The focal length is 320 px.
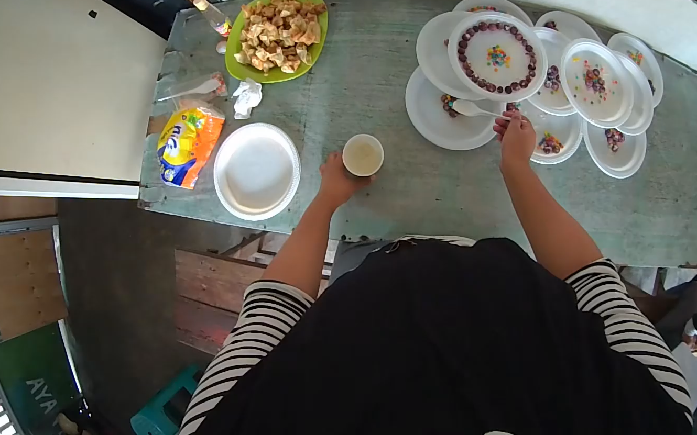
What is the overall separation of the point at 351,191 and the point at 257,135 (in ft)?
0.883

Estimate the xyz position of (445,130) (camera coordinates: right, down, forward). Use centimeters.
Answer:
(19.9, -17.9, 62.5)

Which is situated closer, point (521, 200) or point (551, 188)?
point (521, 200)

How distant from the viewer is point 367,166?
22.68 inches

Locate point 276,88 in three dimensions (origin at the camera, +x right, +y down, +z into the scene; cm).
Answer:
(-16.5, -29.1, 67.9)

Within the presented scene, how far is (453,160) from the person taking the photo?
2.048ft

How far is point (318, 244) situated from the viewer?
501 mm

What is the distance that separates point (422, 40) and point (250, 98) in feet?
1.286

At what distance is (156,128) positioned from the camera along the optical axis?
74.3 centimetres

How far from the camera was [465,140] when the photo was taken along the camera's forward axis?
0.621 meters

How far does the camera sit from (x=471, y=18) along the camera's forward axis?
0.548 m

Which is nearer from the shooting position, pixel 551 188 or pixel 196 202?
pixel 551 188

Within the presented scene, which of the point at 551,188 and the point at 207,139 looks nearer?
the point at 551,188

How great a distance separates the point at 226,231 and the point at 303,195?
104.7 centimetres

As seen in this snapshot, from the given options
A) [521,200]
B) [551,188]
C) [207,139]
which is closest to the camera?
[521,200]

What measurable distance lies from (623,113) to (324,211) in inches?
27.63

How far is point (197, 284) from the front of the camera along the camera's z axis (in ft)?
3.258

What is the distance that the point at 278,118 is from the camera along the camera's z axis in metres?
0.680

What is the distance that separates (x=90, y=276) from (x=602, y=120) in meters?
2.901

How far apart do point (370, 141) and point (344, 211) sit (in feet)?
0.543

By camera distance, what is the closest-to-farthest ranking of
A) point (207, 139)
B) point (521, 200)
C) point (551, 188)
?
point (521, 200), point (551, 188), point (207, 139)

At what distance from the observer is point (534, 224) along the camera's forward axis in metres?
0.405

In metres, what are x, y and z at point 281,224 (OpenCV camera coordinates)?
(-0.147, 0.016, 0.695)
